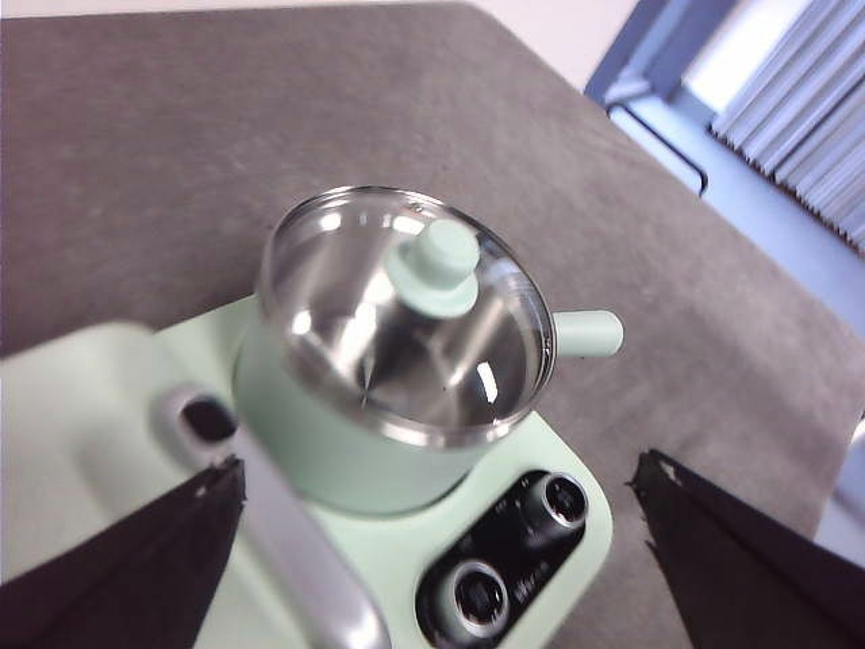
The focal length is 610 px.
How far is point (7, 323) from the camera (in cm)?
37.1
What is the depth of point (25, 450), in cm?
25.2
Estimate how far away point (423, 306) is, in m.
0.29
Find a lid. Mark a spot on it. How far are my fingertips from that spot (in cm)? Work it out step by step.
Where the fingertips would meet: pixel (447, 472), depth ≈ 12.3 cm
Lid: pixel (407, 317), depth ≈ 30.0 cm
Forward = object depth − fingertip depth = 30.0 − 12.3 = 17.7 cm
Right of the fingertips ≈ -1.8 cm
Down from the fingertips ≈ -3.4 cm
Distance = √(forward² + right² + down²) = √(17.7² + (-1.8)² + (-3.4)²) = 18.1 cm
